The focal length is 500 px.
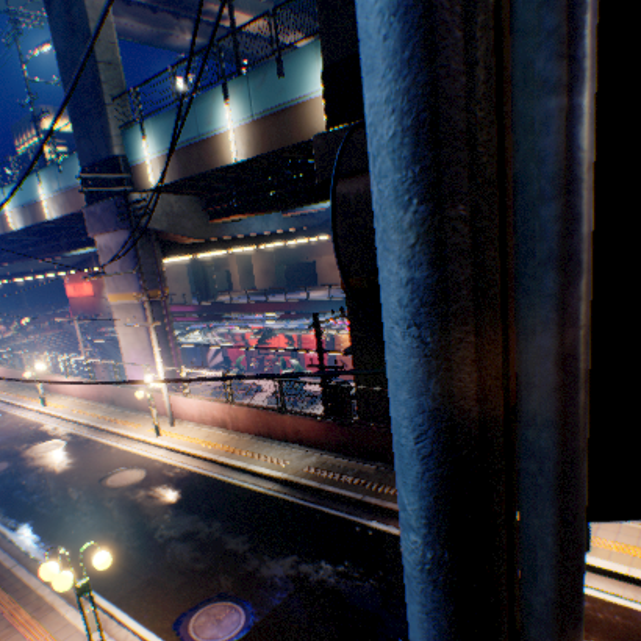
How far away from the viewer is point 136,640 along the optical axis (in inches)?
326

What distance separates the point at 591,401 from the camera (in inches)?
51.6

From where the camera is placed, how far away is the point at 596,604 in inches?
334

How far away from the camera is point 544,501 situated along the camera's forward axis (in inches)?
39.0

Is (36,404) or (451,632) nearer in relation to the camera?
(451,632)

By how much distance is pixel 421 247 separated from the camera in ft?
2.77

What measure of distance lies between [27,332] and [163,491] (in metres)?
48.8

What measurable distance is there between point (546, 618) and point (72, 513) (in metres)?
15.2

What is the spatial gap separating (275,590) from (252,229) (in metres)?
20.5

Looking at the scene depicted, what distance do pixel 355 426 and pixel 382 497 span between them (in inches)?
104

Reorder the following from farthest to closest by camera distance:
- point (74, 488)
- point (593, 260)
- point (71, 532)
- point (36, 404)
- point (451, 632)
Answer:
point (36, 404), point (74, 488), point (71, 532), point (593, 260), point (451, 632)

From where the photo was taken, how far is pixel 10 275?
1856 inches

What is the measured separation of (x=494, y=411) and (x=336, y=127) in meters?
14.9

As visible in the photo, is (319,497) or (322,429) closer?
(319,497)

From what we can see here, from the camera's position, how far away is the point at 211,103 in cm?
1838

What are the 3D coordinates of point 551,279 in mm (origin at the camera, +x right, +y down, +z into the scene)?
(394, -65, 921)

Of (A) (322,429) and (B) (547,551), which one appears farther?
(A) (322,429)

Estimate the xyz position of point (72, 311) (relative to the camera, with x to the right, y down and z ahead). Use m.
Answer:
(-32.25, -0.96, 62.65)

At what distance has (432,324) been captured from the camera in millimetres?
861

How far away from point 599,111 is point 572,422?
0.70m

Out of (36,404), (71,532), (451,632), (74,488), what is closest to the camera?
(451,632)

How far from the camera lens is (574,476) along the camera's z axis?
98 cm

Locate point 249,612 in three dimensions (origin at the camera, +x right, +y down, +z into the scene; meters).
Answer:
(-1.36, 5.54, 8.84)
